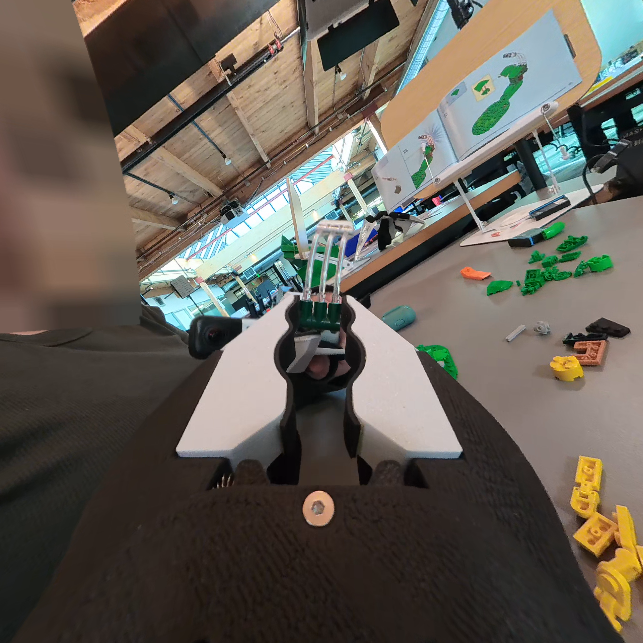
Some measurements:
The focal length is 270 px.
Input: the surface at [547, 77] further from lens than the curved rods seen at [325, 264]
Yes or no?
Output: Yes
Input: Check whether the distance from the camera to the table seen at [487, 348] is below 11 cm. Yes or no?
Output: No
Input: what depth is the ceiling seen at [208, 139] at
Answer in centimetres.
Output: 436.0 cm
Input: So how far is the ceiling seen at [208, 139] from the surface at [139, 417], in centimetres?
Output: 537.8 cm
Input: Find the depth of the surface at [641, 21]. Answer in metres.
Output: 2.973 m
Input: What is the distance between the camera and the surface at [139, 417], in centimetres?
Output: 23.6 cm
